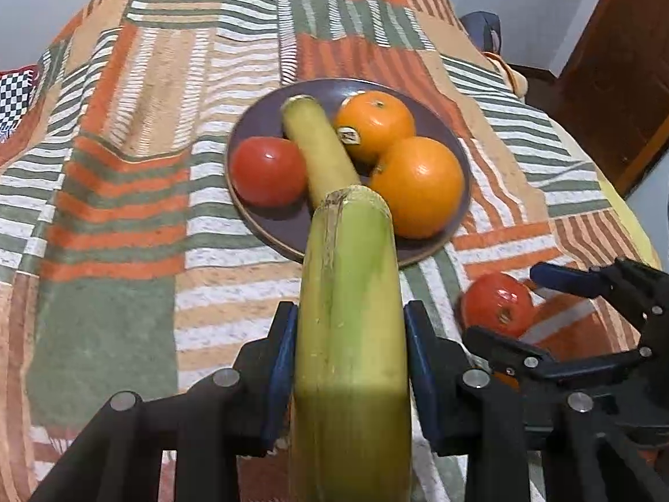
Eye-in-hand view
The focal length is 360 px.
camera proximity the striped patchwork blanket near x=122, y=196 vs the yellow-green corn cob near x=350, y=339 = the yellow-green corn cob
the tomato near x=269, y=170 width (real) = 49 mm
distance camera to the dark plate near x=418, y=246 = 239 mm
